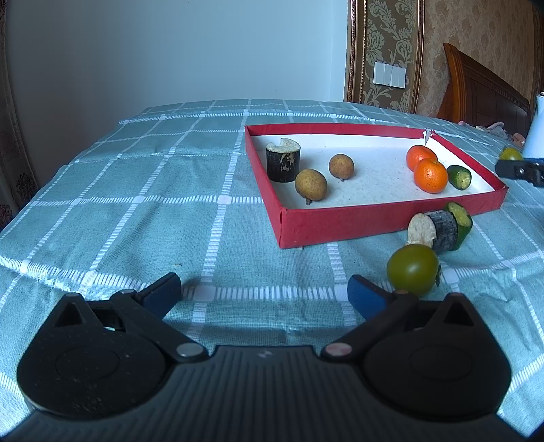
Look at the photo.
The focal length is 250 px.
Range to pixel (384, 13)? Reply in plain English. About 25.1 in.
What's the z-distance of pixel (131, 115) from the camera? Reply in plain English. The camera is 28.8 in from pixel (131, 115).
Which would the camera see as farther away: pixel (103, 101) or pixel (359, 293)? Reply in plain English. That would be pixel (103, 101).
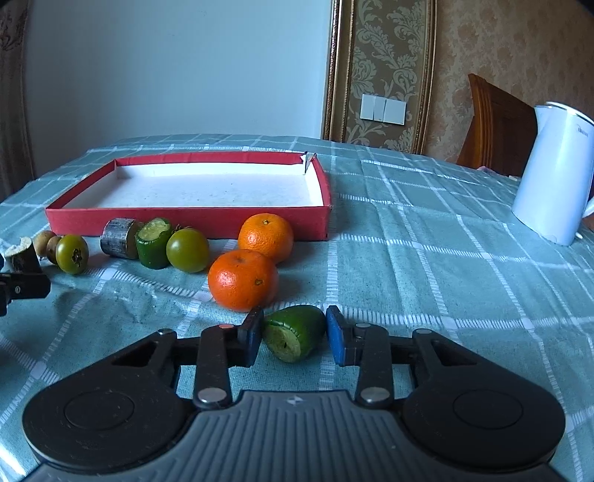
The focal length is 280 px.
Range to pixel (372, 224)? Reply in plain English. About 11.6 in.
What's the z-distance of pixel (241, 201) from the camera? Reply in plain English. The camera is 12.6 in from pixel (241, 201).
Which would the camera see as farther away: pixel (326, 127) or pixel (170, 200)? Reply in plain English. That would be pixel (326, 127).
